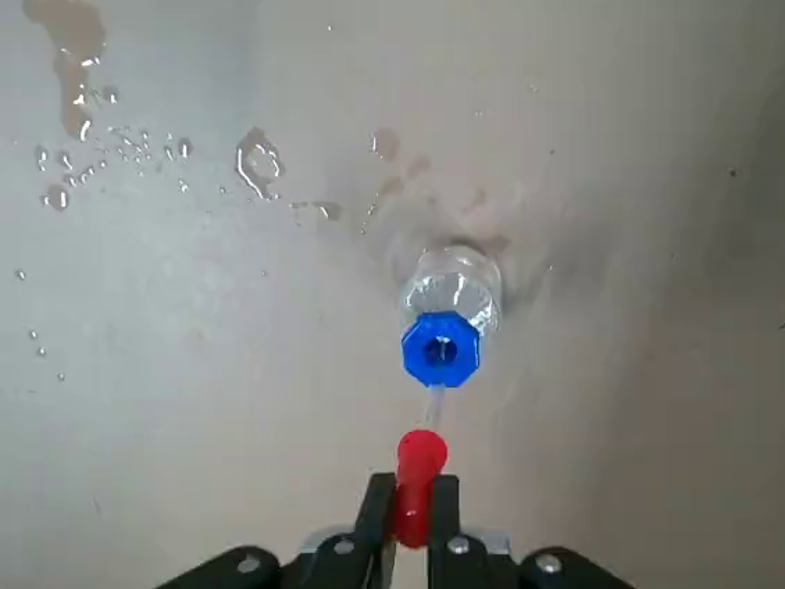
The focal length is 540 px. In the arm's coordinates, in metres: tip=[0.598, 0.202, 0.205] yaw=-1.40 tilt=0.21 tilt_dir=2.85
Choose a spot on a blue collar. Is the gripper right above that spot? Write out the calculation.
Blue collar: at (439, 349)
Going straight down, the gripper lands at: (447, 371)
Gap right in the image ≈ -0.004 m
Gap up in the image ≈ 0.009 m
Image right, in the arm's axes = (cos(yaw), sin(yaw)) = (cos(-1.40), sin(-1.40)) = (0.170, -0.985)
Image up, in the arm's axes = (-sin(yaw), cos(yaw)) = (0.985, 0.170)
Move = gap right × image right + gap up × image up = -0.004 × (0.170, -0.985) + 0.009 × (0.985, 0.170) = (0.008, 0.005) m
Target = tip + move = (0.598, 0.202) + (0.008, 0.005) = (0.606, 0.207) m
Distance to move = √(0.008² + 0.005²) = 0.009 m
Lined up (within 0.02 m)? 0.009 < 0.02, so yes
